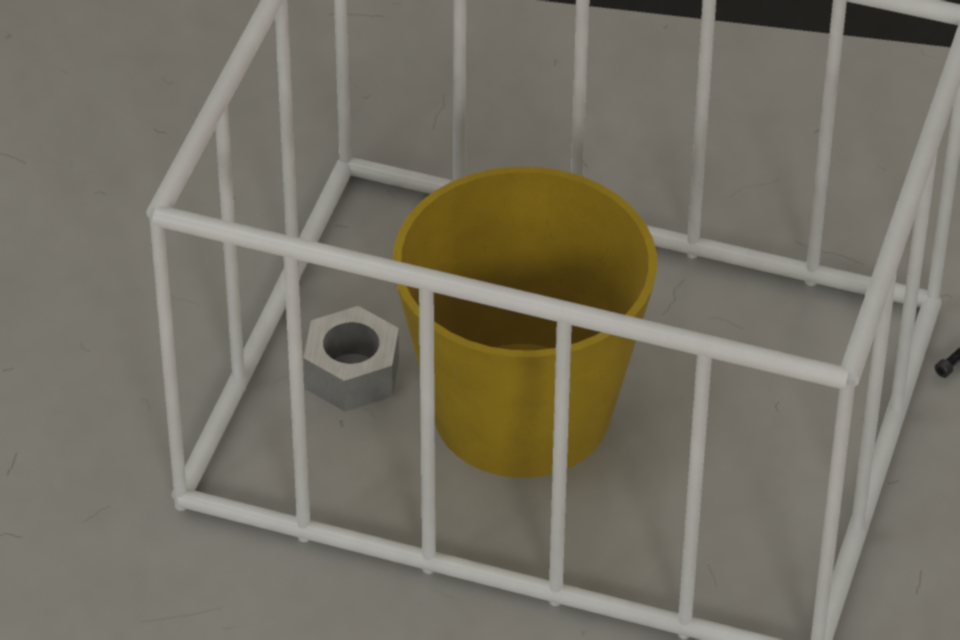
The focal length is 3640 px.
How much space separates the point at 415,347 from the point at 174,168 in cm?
12.7

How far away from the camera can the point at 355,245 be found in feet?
4.487

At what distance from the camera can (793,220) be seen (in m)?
1.378

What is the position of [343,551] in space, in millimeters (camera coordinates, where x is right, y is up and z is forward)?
(-48, -81, 1266)

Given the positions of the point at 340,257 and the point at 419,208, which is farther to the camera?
the point at 419,208

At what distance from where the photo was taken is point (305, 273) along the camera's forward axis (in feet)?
4.454

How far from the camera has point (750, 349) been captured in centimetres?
113.0

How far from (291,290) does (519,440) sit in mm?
130

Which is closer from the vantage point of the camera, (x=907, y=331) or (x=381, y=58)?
(x=907, y=331)

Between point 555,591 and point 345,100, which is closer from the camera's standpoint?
point 555,591

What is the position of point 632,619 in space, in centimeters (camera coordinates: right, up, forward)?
(5.2, -10.2, 124.0)

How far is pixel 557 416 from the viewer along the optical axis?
3.868ft

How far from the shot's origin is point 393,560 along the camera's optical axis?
4.129 ft

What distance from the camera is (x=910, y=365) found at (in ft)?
4.319

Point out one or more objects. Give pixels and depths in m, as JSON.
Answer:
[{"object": "cup", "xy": [539, 255], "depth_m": 1.304}]

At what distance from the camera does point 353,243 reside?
4.490 feet

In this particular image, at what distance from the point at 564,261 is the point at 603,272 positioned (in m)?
0.017

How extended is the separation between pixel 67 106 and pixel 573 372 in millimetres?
284
